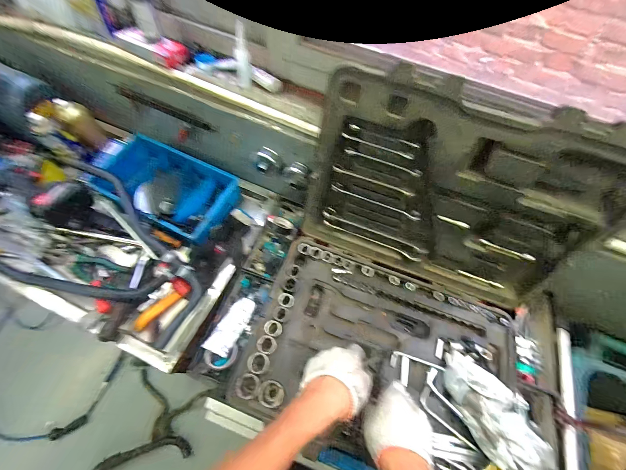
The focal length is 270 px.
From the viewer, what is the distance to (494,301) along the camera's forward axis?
0.570 metres

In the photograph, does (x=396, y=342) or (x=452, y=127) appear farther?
(x=396, y=342)

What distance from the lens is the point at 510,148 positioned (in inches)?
15.33

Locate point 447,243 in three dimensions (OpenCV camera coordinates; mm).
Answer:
(267, 18, 529)

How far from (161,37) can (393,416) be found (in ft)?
2.792

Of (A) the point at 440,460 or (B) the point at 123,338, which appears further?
(B) the point at 123,338

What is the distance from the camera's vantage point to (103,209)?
70.3 cm

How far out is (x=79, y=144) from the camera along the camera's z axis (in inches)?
29.90

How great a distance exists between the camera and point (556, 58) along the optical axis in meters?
1.085

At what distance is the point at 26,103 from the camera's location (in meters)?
0.685

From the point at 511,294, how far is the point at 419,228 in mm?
251

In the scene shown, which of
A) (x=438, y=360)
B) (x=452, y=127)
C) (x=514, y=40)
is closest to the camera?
(x=452, y=127)

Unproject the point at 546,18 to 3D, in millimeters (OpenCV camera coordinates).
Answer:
(891, -825, 1019)

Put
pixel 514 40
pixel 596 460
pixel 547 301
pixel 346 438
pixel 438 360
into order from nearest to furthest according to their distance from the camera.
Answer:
1. pixel 346 438
2. pixel 438 360
3. pixel 547 301
4. pixel 596 460
5. pixel 514 40

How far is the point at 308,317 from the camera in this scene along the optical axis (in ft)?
1.824

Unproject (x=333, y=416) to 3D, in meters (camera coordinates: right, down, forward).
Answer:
(0.029, 0.253, 0.372)

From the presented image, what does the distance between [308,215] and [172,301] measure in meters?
0.382

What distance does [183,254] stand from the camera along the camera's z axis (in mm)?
657

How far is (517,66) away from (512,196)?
1.094 metres

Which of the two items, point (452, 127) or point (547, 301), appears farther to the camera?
point (547, 301)

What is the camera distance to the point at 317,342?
54.0 centimetres

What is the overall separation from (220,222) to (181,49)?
39.5 centimetres

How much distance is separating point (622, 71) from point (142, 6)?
66.52 inches
